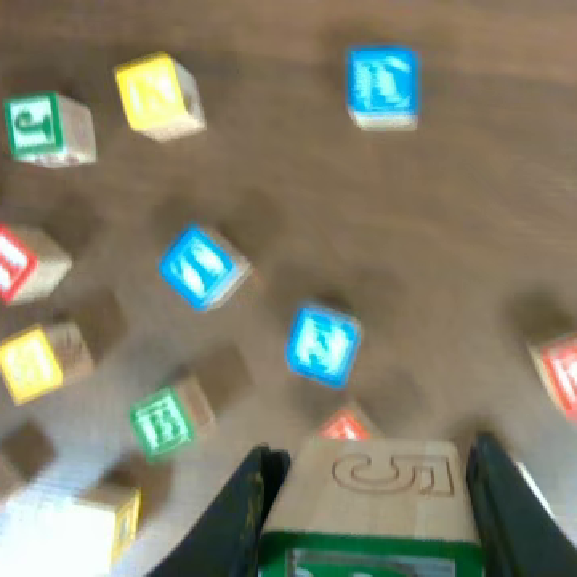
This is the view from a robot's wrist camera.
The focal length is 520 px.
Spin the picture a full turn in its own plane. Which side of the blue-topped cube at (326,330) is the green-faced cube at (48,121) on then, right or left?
Left.
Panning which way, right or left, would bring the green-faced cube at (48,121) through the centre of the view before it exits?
Left.
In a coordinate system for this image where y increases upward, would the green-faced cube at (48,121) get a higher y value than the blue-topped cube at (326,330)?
Yes.
